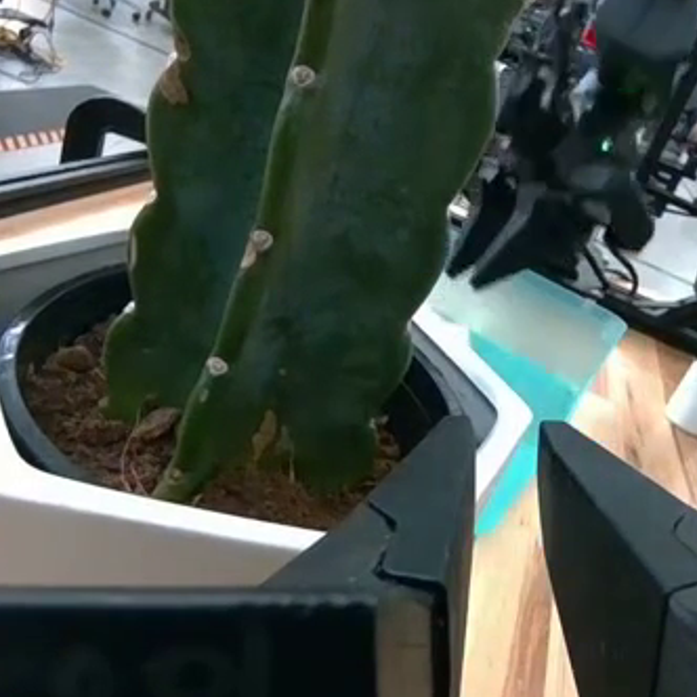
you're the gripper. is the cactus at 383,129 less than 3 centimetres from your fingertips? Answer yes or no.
no

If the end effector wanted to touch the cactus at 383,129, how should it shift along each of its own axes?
left: 2.4 centimetres, up: 4.8 centimetres, forward: 4.4 centimetres

